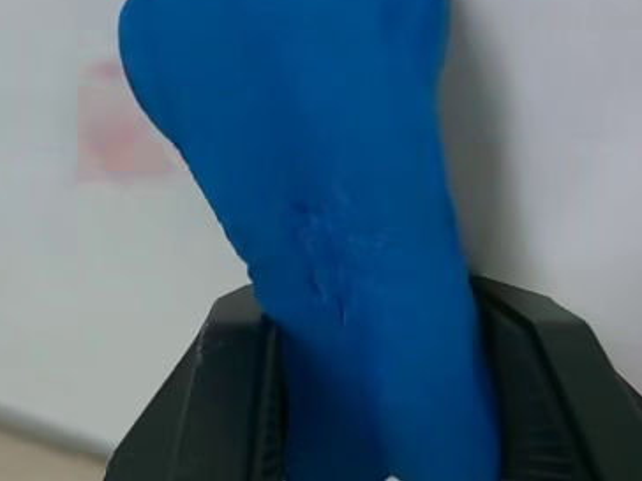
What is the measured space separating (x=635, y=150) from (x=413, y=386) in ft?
0.137

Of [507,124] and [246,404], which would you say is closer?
[246,404]

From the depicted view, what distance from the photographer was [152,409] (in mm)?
70

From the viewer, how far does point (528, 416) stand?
0.074 meters

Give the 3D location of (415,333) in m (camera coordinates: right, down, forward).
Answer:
(0.010, 0.010, 0.077)

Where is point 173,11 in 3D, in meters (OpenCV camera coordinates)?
(-0.016, -0.025, 0.075)

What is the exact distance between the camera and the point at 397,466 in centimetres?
8.5

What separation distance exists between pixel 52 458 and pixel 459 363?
12.0cm

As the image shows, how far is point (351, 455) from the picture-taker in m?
0.087

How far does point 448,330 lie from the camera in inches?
3.05

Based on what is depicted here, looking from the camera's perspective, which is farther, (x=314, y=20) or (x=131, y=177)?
(x=131, y=177)

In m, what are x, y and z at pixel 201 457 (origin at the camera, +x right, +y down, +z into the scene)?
(-0.011, 0.020, 0.063)

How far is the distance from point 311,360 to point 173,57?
3.8 cm

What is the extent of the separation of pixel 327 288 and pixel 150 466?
0.027 meters

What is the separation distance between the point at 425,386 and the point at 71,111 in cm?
6.6

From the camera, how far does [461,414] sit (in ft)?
0.260

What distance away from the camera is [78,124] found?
0.341 feet

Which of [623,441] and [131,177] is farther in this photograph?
[131,177]

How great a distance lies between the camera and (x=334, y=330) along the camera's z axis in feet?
0.263

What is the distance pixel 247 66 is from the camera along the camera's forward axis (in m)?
0.075
